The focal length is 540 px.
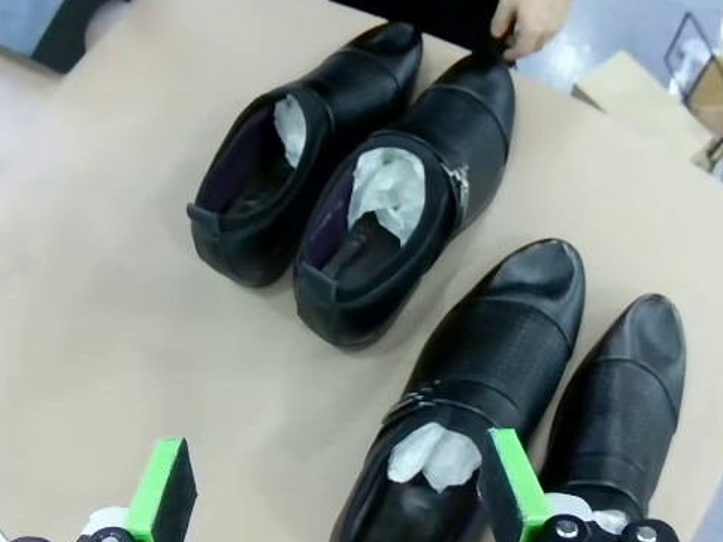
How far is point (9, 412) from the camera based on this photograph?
0.40 m

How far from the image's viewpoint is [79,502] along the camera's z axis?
1.205 ft

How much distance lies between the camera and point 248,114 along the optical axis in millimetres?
376

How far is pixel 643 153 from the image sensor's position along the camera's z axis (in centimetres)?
41.9

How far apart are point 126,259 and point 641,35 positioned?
1.79 m

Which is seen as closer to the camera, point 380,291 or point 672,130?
point 380,291

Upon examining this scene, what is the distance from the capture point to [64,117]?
50.7cm

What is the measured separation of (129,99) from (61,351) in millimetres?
262

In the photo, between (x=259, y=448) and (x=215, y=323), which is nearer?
(x=259, y=448)

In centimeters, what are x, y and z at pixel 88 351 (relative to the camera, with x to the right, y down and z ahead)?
(-22.7, 6.6, 41.1)

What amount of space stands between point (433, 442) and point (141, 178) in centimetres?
34.8

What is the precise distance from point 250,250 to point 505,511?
0.888 ft

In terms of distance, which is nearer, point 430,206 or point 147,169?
point 430,206

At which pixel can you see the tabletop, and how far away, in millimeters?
(75,223), 457 millimeters

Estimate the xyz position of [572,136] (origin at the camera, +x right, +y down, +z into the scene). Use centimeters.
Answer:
(18.0, -11.5, 43.1)

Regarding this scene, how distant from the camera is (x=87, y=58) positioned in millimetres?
535

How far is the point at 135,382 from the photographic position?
15.66 inches

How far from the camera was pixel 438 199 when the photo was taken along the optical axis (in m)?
0.33
